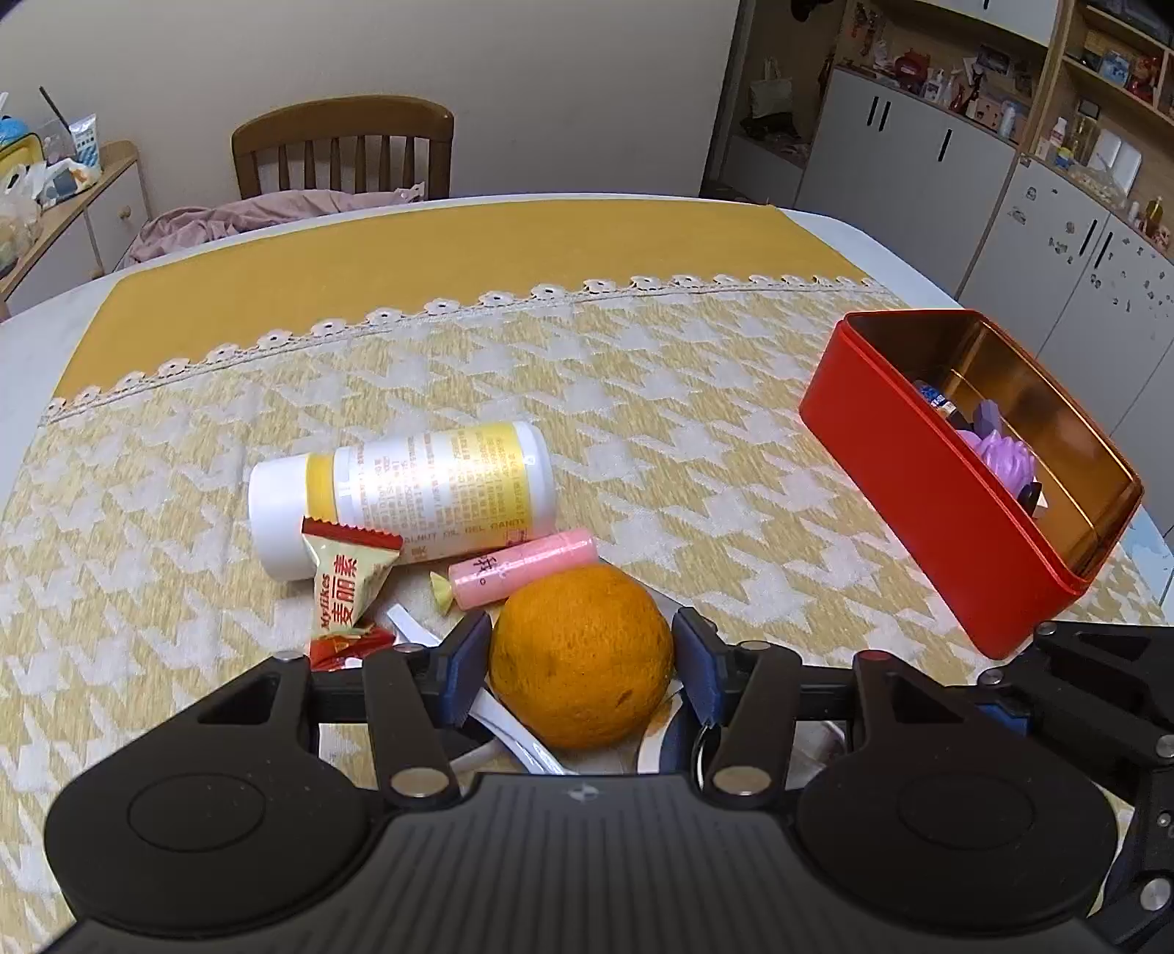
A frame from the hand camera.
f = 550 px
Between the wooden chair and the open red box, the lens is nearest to the open red box.
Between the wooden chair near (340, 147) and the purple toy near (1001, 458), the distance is 43 inches.
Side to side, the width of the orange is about 2 inches.
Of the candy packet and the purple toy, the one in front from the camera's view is the candy packet.
